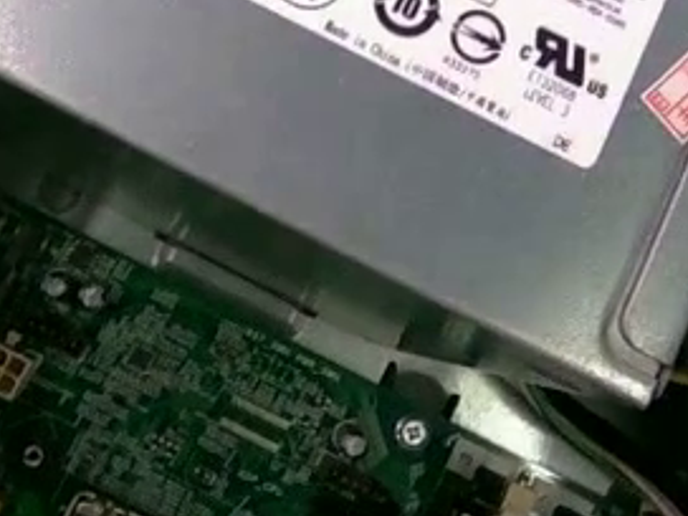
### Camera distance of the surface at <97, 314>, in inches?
9.3

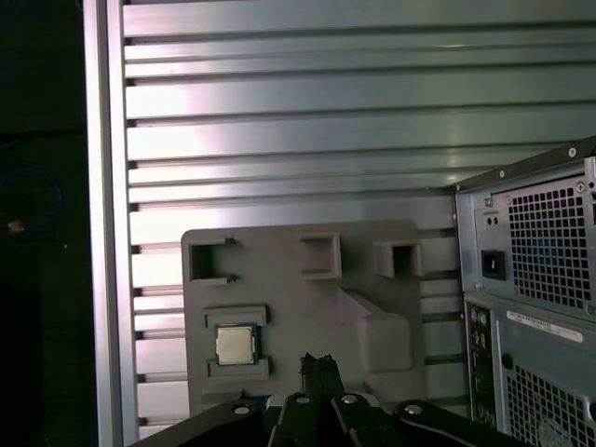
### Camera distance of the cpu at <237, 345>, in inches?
12.7

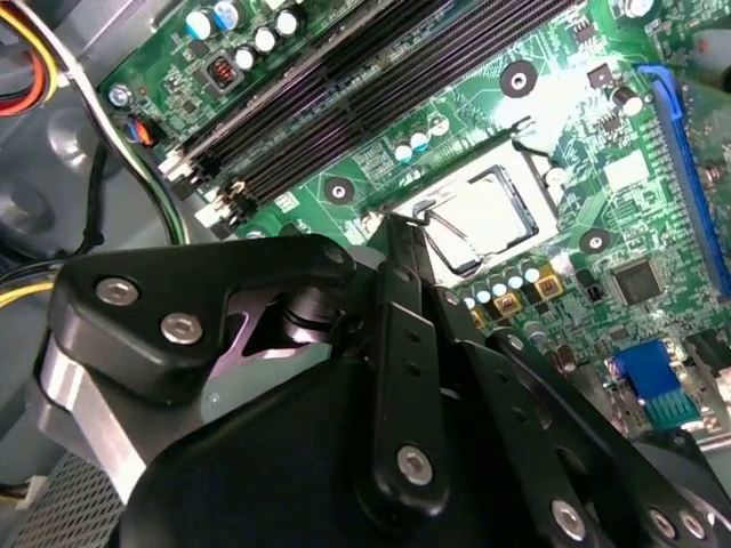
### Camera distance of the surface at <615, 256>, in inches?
7.4

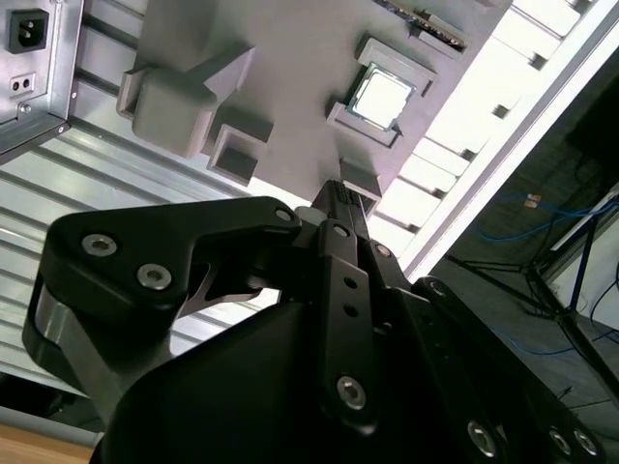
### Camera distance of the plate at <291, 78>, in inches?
11.0

